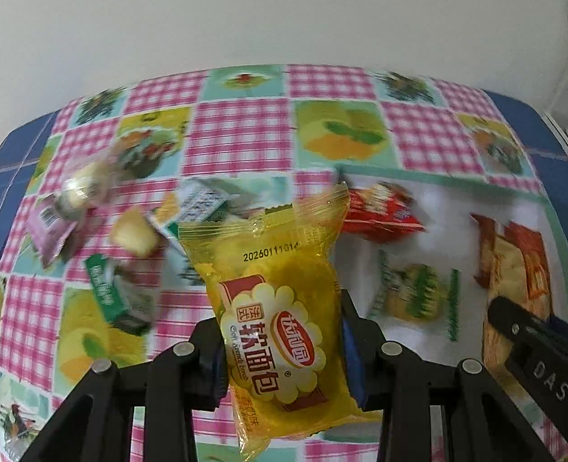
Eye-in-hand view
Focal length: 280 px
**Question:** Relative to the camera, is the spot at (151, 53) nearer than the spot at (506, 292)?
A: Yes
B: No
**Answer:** B

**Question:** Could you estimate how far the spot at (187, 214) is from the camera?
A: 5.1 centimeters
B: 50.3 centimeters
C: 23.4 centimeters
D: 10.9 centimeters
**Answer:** C

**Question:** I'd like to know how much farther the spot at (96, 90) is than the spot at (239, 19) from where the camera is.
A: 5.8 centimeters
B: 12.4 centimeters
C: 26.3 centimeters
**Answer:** A

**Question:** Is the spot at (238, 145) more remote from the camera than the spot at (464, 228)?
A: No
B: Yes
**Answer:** B

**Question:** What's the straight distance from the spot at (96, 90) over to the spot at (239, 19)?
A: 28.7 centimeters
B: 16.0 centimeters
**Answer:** A

